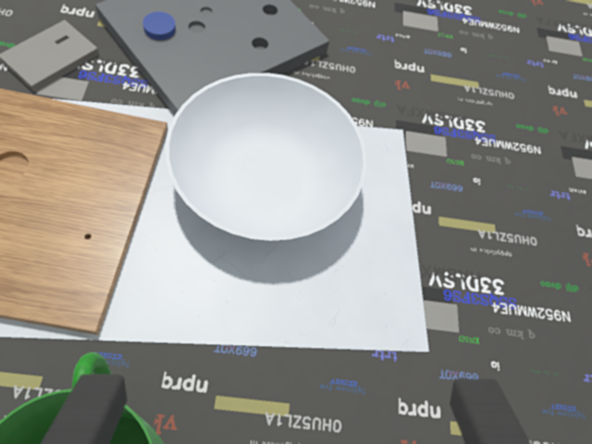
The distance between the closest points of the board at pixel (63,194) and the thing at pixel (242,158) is 1.2 inches.
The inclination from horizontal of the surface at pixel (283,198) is 0 degrees.
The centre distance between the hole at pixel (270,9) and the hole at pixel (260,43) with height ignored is 2.1 inches.
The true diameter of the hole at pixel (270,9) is 0.7 inches.
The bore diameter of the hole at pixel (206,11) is 0.5 inches.
